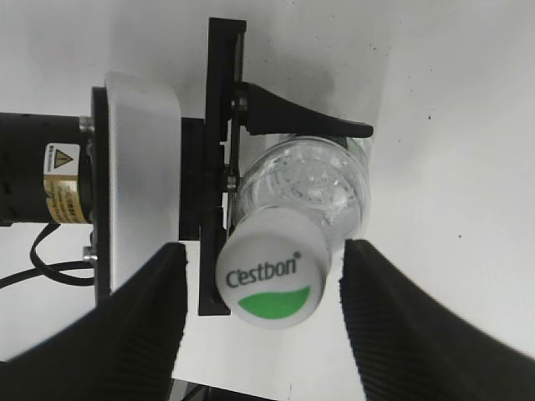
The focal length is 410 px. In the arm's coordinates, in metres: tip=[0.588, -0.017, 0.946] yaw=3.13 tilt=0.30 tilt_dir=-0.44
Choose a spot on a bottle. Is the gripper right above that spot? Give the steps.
Bottle: at (309, 188)
Spot straight below the gripper: (265, 270)
Error right in the picture ≈ 0.005 m
Error up in the picture ≈ 0.011 m
Picture right, in the arm's axes = (cos(yaw), sin(yaw)) = (cos(3.13), sin(3.13)) = (-1.000, 0.012)
Picture up, in the arm's axes = (-sin(yaw), cos(yaw)) = (-0.012, -1.000)
Move = error right × picture right + error up × picture up = 0.005 × (-1.000, 0.012) + 0.011 × (-0.012, -1.000) = (-0.005, -0.011) m
Target = tip + move = (0.588, -0.017) + (-0.005, -0.011) = (0.583, -0.028) m
Distance to move = √((-0.005)² + (-0.011)²) = 0.012 m
Lined up (within 0.02 m)? 0.012 < 0.02, so yes
